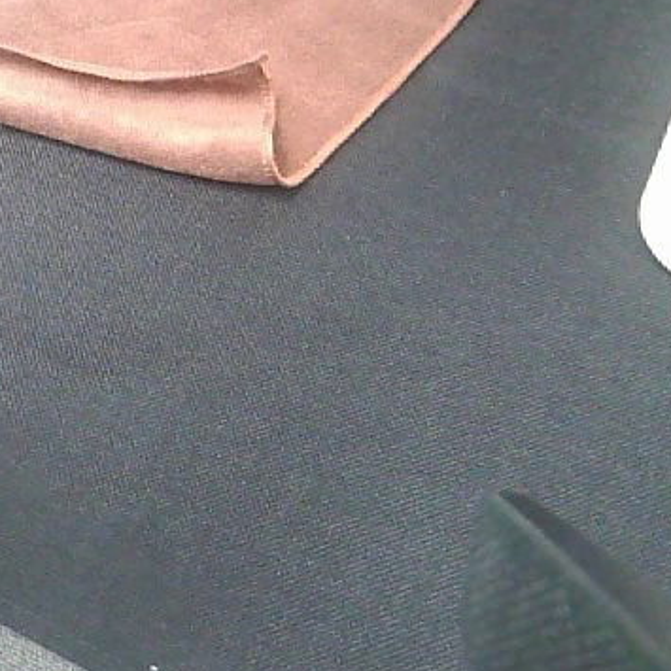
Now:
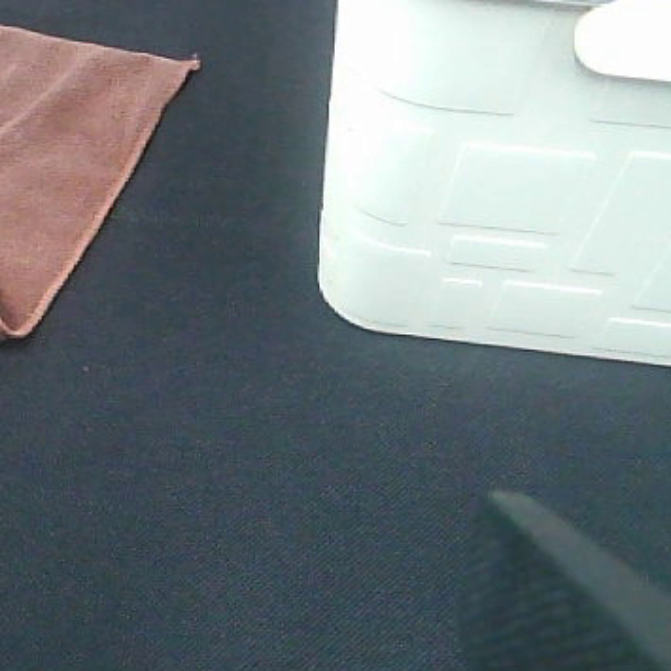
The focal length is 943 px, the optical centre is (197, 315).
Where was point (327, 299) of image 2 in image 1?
[642, 231]
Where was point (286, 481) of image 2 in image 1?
[534, 419]
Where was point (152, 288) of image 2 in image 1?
[442, 167]
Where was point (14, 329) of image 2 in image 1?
[285, 176]
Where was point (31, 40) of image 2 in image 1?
out of view
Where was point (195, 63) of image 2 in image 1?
out of view
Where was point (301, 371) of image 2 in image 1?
[586, 304]
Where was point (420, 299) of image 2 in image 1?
out of view
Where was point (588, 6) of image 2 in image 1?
out of view
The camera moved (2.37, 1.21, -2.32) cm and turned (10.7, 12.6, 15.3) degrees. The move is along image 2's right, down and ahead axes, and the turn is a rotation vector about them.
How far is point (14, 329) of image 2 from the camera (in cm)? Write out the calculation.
Same point in image 1: (285, 176)
Lens distortion: small
Without the rotation = (285, 176) rotated by (-10.7, -12.6, -15.3) degrees = (62, 361)
Disparity in x = 62 - 14 = 48 px
Pixels from centre = 62 - 197 = -135 px
Depth = (focal length * move right - pixels from centre * move ahead) / disparity = (943 * 2.37 - (-135) * (-2.32)) / 48 = (2234.91 - 313.2) / 48 = 1921.71 / 48 = 40.0 cm
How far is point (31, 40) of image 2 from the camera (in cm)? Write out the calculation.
Same point in image 1: out of view, so can't triangulate
Depth: about 52.1 cm
